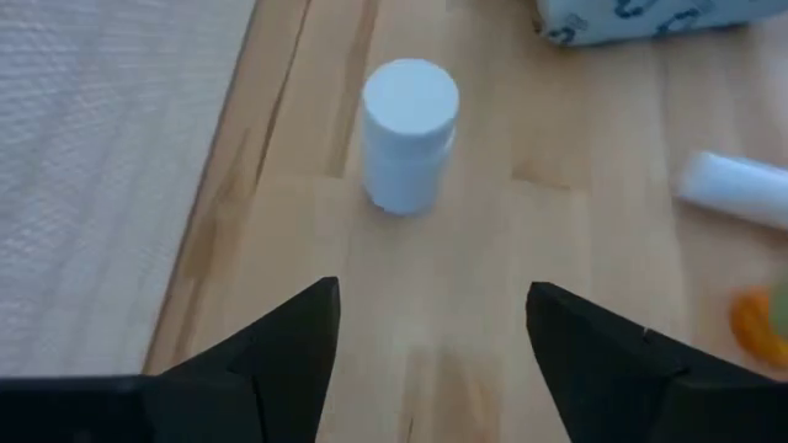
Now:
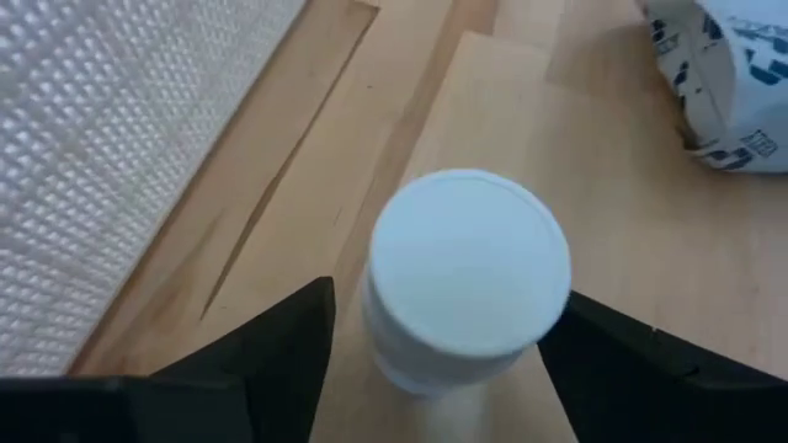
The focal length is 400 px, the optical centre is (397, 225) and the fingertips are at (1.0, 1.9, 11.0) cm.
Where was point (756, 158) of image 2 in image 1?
[577, 32]
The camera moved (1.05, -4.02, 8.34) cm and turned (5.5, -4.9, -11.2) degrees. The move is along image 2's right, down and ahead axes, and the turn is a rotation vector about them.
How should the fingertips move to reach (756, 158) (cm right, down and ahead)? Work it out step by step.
Same point in image 1: (577, 32)
Lens distortion: small
Corrected for the turn = (577, 32) rotated by (-5.5, 4.9, 11.2) degrees = (643, 111)
Disparity in x = 643 - 756 = -113 px
Pixels from centre = 643 - 397 = 246 px
Depth = (focal length · move right - pixels from centre · move ahead) / disparity = (400 · 1.05 - 246 · 8.34) / (-113) = (420 - 2051.64) / (-113) = -1631.64 / (-113) = 14.4 cm
Right of the camera ≈ 13.1 cm
Down from the camera ≈ -2.4 cm
Offset = (right, down, depth) - fingertips = (13.1, -2.4, 14.4) - (1.0, 1.9, 11.0) = (12.1, -4.3, 3.4) cm
Would the fingertips close on that exact spot? no
